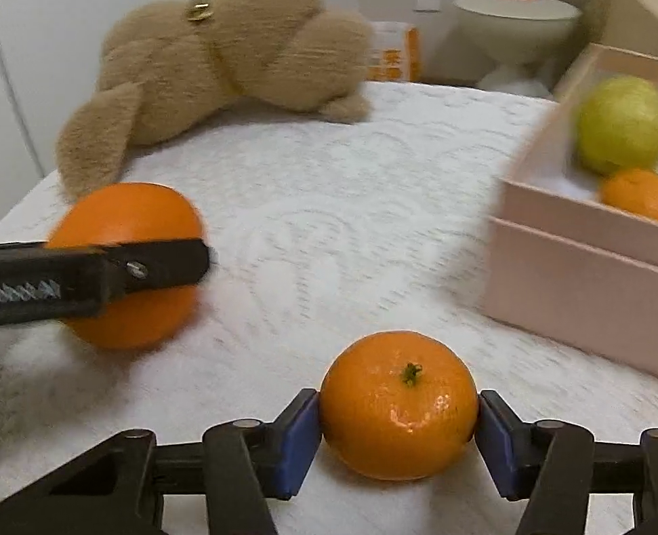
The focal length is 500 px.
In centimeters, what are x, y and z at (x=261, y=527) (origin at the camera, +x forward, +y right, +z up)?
(6.3, -1.0, -3.5)

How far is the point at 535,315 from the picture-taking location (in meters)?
0.20

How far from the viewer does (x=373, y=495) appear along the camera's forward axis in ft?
0.52

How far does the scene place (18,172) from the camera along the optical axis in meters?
0.63

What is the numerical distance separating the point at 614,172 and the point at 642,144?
0.03 metres

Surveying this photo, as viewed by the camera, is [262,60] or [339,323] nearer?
[339,323]

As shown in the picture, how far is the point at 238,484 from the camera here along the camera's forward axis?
0.07m

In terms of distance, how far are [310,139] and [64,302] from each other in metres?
0.25

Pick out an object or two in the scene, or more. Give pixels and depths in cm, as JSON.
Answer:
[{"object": "small mandarin", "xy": [399, 407], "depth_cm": 12.3}]

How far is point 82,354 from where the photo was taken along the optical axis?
22.7 centimetres

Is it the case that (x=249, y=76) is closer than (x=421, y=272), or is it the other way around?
(x=421, y=272)

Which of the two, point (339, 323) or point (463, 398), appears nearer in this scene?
point (463, 398)

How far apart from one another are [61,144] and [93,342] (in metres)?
0.20

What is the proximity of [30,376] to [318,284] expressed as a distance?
153 mm

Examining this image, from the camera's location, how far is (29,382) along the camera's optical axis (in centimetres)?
21.6

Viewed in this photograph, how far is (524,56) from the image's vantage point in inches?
50.58

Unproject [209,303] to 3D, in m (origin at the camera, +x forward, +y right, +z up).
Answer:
(0.242, -0.058, -0.017)

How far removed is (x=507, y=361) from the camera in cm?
19.2
